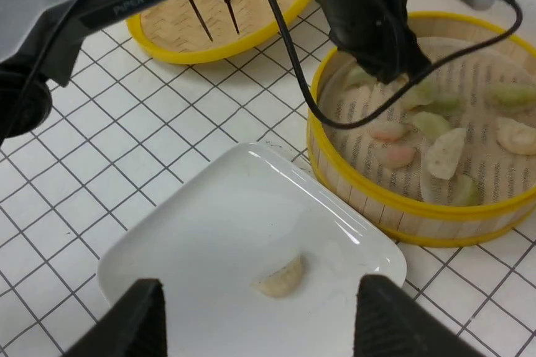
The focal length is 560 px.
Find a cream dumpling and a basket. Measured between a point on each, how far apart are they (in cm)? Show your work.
Cream dumpling: at (280, 277), depth ~ 55.1 cm
Basket: at (451, 212), depth ~ 51.5 cm
Difference across the image ~ 16.7 cm
Depth difference = 55.1 - 51.5 = 3.6 cm
Straight-line distance = sqrt(difference across the image**2 + depth difference**2) = sqrt(16.7**2 + 3.6**2) = 17.1 cm
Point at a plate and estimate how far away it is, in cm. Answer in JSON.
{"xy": [215, 218], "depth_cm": 60.0}
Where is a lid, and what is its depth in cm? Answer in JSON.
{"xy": [199, 35], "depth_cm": 71.4}
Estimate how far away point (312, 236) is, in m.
0.581
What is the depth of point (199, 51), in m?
0.665
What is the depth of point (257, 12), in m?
0.708
